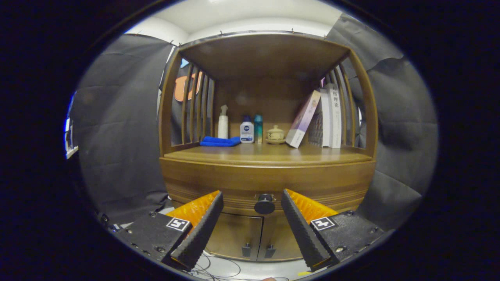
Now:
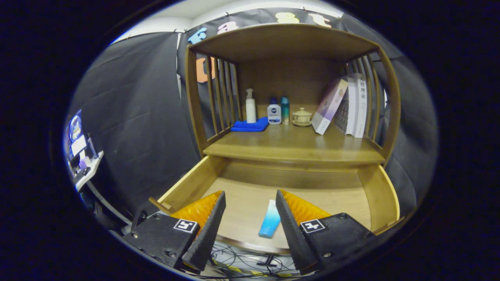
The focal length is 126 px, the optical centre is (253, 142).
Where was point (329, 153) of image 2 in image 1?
[307, 157]
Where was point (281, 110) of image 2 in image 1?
[254, 128]
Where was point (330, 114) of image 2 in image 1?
[304, 125]
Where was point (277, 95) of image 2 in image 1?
[250, 113]
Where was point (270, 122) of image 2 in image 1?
[242, 140]
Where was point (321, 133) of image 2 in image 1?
[295, 146]
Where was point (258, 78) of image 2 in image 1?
[233, 97]
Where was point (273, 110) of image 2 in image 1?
[246, 127]
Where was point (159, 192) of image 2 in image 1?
[124, 206]
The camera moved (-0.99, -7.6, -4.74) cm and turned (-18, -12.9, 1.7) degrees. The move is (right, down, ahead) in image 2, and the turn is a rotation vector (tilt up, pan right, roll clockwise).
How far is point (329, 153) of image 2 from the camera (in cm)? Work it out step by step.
Match in image 1: (307, 157)
Lens distortion: too large to triangulate
Depth ≈ 28.0 cm
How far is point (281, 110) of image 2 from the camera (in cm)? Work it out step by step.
Match in image 1: (254, 128)
Lens distortion: too large to triangulate
Depth ≈ 55.7 cm
